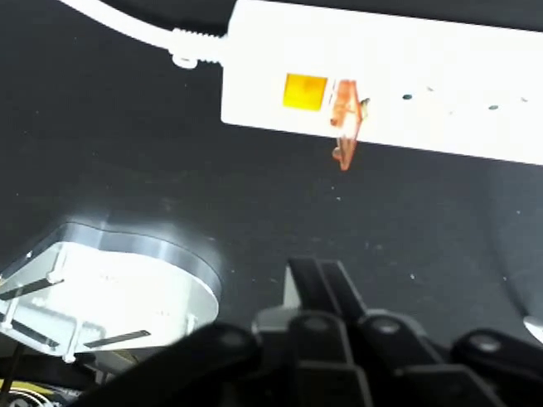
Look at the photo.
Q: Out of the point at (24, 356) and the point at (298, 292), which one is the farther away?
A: point at (24, 356)
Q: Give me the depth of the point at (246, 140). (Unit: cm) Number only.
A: 38.2
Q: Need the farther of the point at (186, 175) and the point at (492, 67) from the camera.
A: point at (186, 175)
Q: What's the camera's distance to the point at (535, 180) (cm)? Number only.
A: 38.9
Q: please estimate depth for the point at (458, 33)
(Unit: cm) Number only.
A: 30.7
